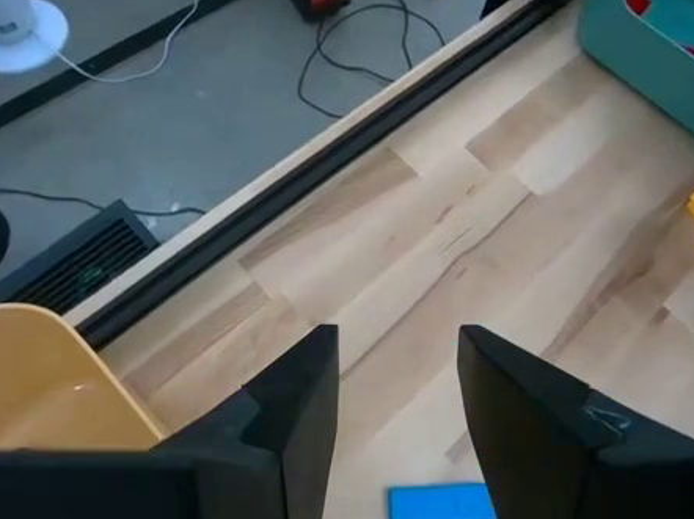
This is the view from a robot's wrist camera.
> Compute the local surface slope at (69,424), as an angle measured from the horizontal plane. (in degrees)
~3°
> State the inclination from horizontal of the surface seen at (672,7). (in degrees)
~3°
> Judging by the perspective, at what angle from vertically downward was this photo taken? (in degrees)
~22°
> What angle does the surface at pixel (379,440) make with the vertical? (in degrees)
~90°
